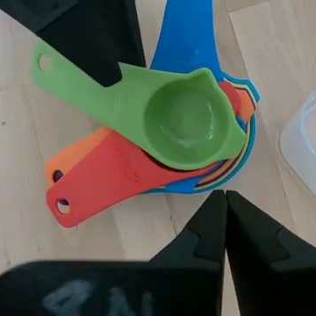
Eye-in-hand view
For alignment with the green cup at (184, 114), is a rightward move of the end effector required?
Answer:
no
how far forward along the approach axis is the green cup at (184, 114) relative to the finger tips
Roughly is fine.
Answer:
about 5 cm
